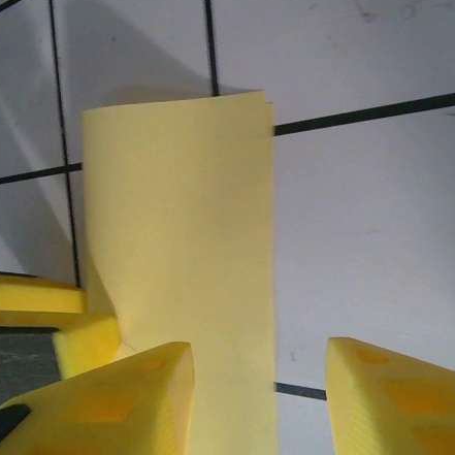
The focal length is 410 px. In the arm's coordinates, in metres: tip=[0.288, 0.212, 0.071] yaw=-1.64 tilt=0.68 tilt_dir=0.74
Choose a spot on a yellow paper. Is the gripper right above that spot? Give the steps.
Yellow paper: at (179, 173)
Going straight down, the gripper lands at: (343, 304)
Gap right in the image: about -0.072 m
Gap up in the image: about 0.051 m
Image right, in the arm's axes = (cos(yaw), sin(yaw)) = (cos(-1.64), sin(-1.64)) = (-0.069, -0.998)
Image up, in the arm's axes = (-sin(yaw), cos(yaw)) = (0.998, -0.069)
Move = gap right * image right + gap up * image up = -0.072 * (-0.069, -0.998) + 0.051 * (0.998, -0.069) = (0.056, 0.068) m
New position = tip + move = (0.288, 0.212) + (0.056, 0.068) = (0.344, 0.280) m
Length of the move = sqrt(0.056^2 + 0.068^2) = 0.088 m
Lined up (within 0.02 m)? 0.088 >= 0.02, so no
